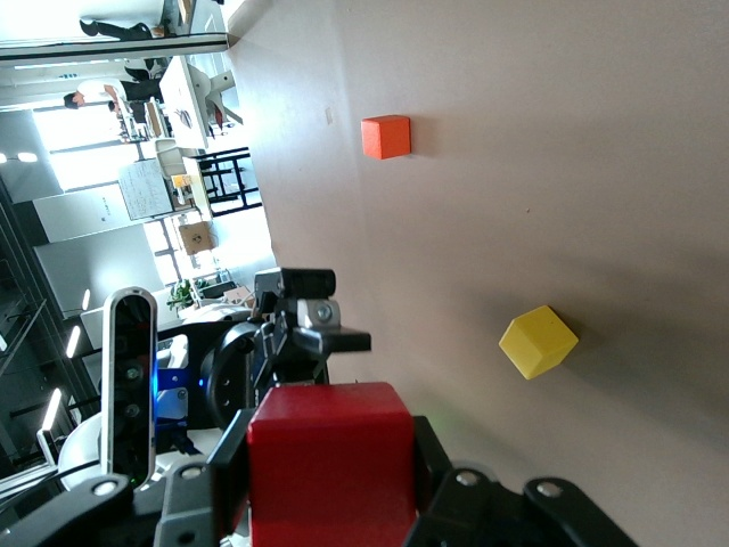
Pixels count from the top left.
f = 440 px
depth from camera for the spot at pixel column 463, row 324
A: 61.6 cm
B: 127.9 cm
Answer:
A: 61.6 cm
i need the depth for the spot at pixel column 330, row 94
A: 117.1 cm
B: 78.7 cm
Answer:
B: 78.7 cm
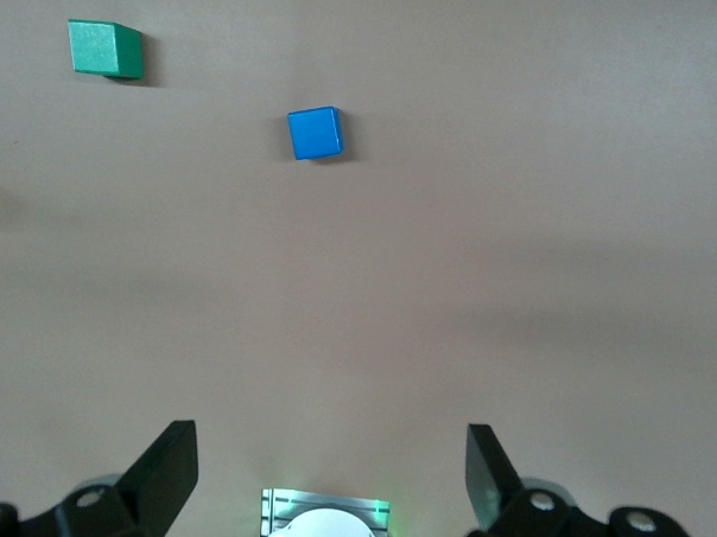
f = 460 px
depth from camera for the spot at pixel column 505, row 300
A: 150.9 cm
B: 242.5 cm
C: 93.8 cm
D: 58.4 cm
Answer:
D: 58.4 cm
i need the depth for the spot at pixel column 6, row 112
A: 54.7 cm
B: 29.0 cm
Answer:
A: 54.7 cm
